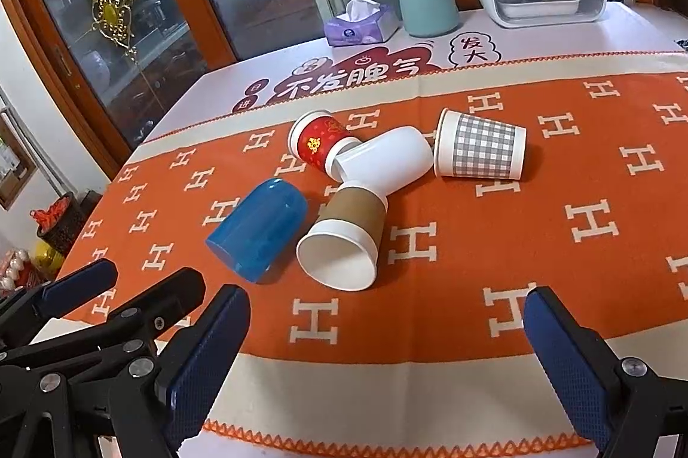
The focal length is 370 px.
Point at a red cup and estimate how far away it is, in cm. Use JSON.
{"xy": [318, 142], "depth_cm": 41.3}
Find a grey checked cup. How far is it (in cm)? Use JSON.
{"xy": [481, 146], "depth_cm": 34.4}
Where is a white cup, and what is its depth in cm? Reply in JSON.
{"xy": [381, 160], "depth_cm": 37.1}
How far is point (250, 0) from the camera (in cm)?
81.7
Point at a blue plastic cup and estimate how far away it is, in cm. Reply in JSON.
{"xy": [259, 228], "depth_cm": 34.9}
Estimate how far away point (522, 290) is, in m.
0.286
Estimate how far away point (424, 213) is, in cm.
37.3
